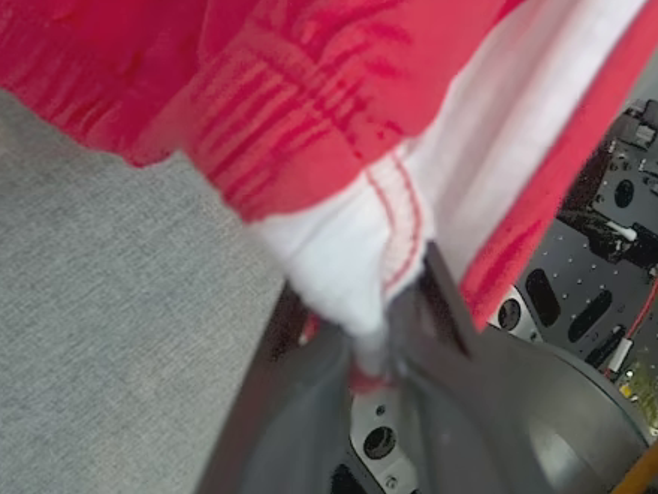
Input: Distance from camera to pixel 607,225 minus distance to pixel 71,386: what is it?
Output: by 0.395 m
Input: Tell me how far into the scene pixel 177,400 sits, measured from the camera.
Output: Somewhere near 0.231 m.
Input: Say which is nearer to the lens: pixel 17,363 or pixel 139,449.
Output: Pixel 17,363 is the nearer one.
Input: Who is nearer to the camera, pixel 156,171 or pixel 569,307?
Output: Pixel 156,171, it seems.
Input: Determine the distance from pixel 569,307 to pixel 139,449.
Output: Roughly 0.484 m in a straight line.
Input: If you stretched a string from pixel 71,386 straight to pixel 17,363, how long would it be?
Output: Best guess: 0.017 m.
